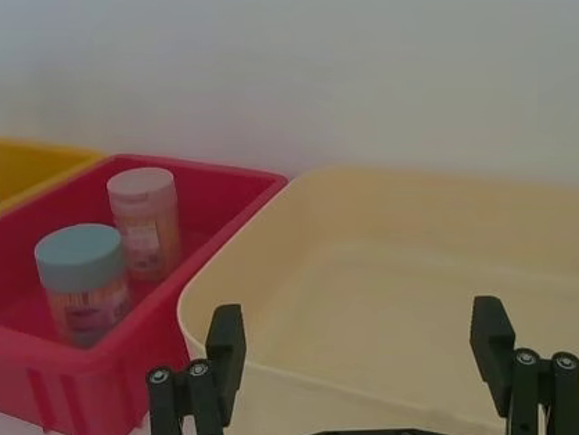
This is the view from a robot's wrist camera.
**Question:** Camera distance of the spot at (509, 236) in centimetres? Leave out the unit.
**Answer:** 43

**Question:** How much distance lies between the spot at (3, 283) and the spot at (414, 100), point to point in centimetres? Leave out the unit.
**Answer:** 34

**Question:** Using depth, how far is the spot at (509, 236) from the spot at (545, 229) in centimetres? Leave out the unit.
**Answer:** 3

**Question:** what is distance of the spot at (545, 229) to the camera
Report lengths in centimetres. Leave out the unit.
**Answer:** 41

